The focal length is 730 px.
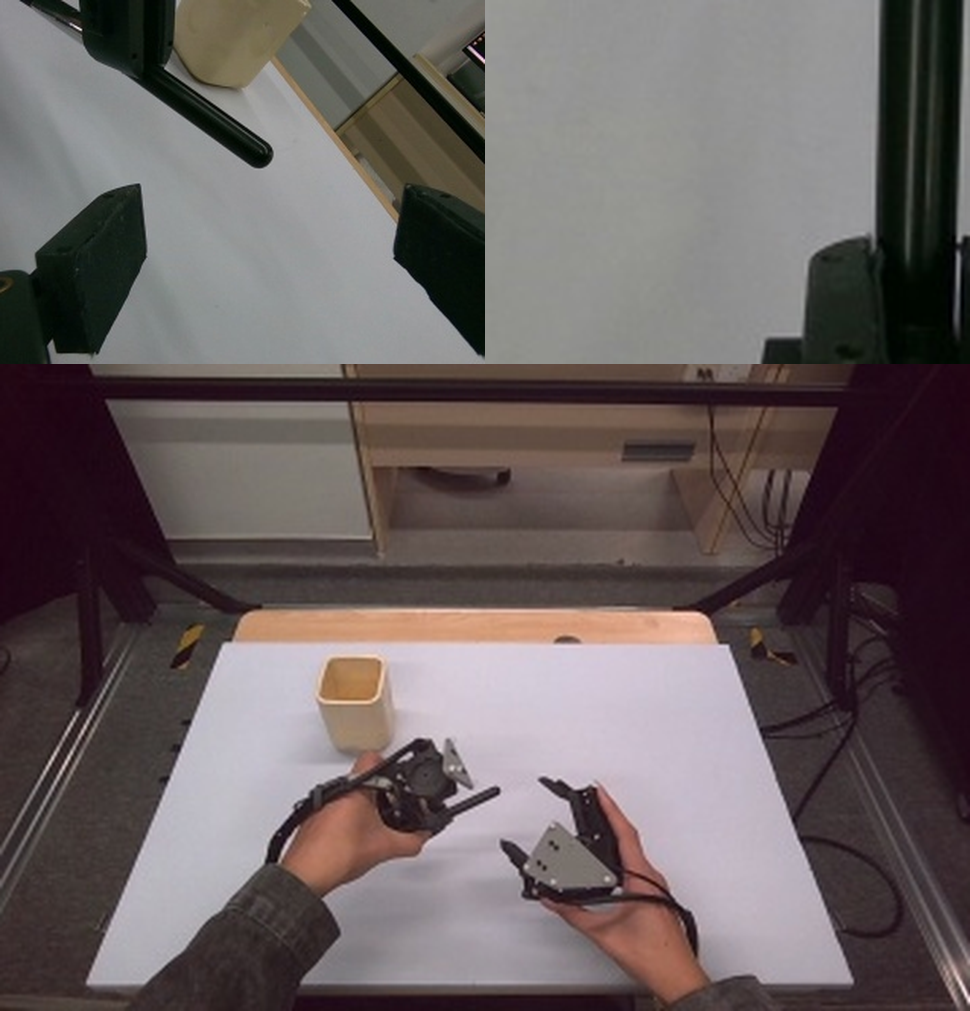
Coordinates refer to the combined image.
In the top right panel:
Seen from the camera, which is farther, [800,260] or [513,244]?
[513,244]

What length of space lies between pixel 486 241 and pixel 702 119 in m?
0.07

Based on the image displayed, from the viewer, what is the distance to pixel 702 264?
0.19 m

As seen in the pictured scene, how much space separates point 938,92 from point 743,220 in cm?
10.8

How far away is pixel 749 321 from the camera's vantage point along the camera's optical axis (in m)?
0.18

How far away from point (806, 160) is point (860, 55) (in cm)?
2.9

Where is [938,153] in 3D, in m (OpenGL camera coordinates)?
(0.024, 0.003, -0.083)

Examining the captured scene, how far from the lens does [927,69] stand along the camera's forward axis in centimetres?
8.2

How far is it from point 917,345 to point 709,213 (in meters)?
0.11

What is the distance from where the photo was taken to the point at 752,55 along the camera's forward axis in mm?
194

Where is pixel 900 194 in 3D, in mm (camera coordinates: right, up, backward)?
(20, -1, -84)

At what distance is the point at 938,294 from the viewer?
87 millimetres

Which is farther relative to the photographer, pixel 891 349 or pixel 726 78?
pixel 726 78

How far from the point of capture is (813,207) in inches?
7.14

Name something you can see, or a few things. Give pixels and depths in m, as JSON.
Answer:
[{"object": "dark handle", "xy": [921, 72], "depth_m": 0.082}]

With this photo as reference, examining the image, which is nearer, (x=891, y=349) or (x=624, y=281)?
(x=891, y=349)

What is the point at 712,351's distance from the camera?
0.601ft

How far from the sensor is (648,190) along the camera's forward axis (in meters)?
0.20
